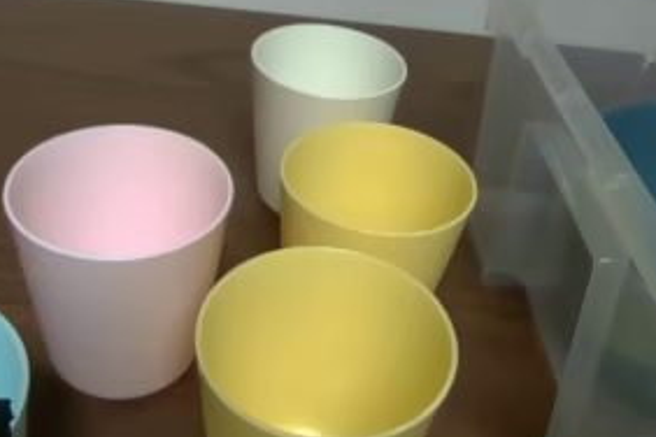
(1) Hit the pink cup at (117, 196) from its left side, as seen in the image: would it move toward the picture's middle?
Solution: yes
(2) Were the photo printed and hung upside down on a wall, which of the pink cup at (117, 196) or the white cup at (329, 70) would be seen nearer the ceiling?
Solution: the pink cup
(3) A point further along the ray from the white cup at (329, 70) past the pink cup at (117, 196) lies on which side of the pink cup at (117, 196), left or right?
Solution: left
